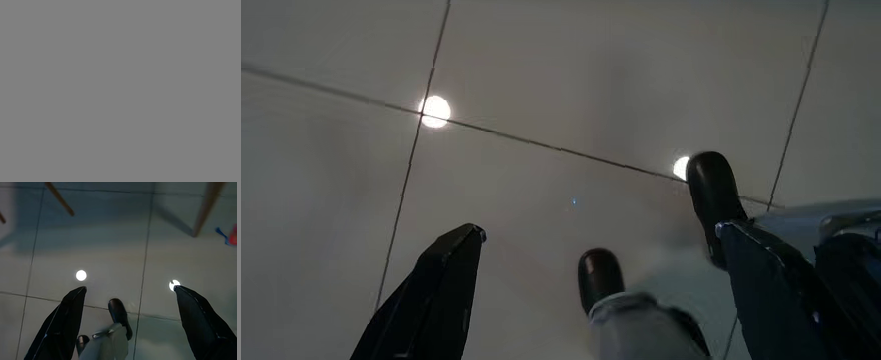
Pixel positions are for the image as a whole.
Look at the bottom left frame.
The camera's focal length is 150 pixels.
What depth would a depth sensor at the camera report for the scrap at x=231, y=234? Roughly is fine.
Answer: 25 inches.
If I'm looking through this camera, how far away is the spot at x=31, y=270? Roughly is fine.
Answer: 31 inches.
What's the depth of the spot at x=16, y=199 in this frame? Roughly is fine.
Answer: 34 inches.
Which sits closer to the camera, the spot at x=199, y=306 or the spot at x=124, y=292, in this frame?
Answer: The spot at x=199, y=306.
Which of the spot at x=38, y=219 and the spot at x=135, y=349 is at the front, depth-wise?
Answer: The spot at x=135, y=349.
